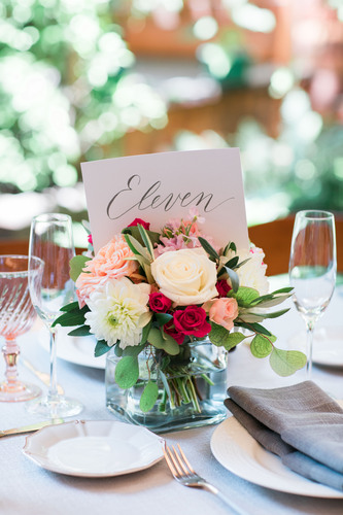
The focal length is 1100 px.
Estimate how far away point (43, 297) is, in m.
1.193
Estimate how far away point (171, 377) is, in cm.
114.4
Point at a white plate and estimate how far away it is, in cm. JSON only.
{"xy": [94, 448], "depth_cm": 108.2}
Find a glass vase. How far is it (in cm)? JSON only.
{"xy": [179, 390], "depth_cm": 116.0}
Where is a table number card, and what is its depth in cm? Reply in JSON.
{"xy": [168, 192], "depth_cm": 119.0}
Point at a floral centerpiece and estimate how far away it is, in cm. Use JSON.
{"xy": [174, 309], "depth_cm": 110.2}
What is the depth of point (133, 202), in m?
1.180
